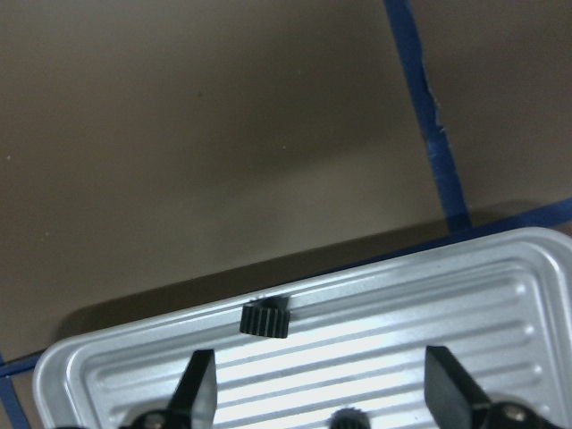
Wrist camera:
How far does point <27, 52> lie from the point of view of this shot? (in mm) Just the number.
203
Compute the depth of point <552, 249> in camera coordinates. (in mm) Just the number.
193
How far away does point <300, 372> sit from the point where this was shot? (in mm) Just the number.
210
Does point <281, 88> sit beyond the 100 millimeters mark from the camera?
Yes
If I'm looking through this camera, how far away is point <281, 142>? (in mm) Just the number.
200
